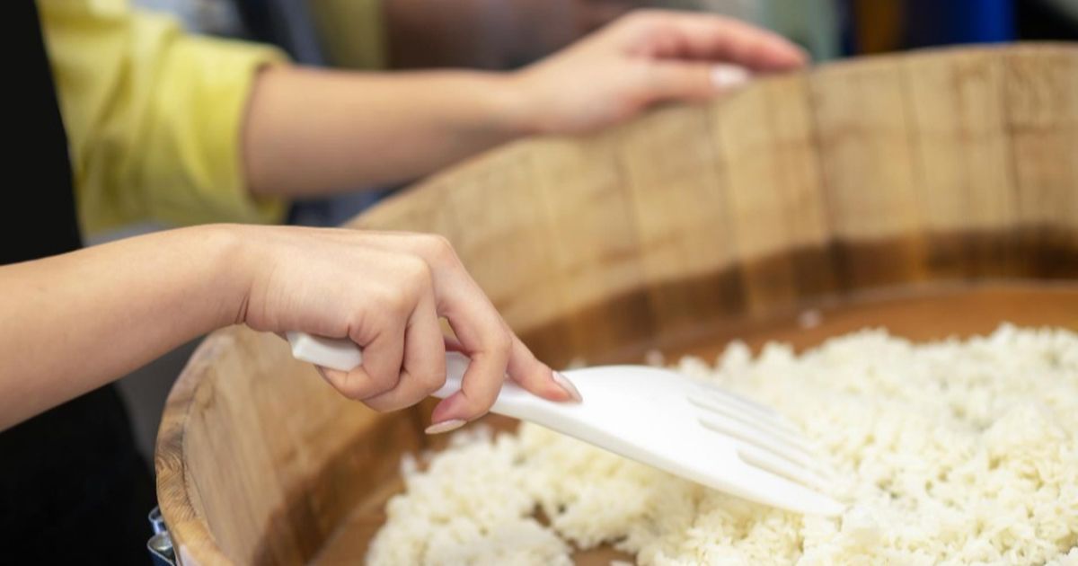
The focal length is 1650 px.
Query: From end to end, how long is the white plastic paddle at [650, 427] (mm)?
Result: Looks like 250 millimetres.
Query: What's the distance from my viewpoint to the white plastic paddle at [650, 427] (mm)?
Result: Roughly 716 millimetres from the viewpoint.
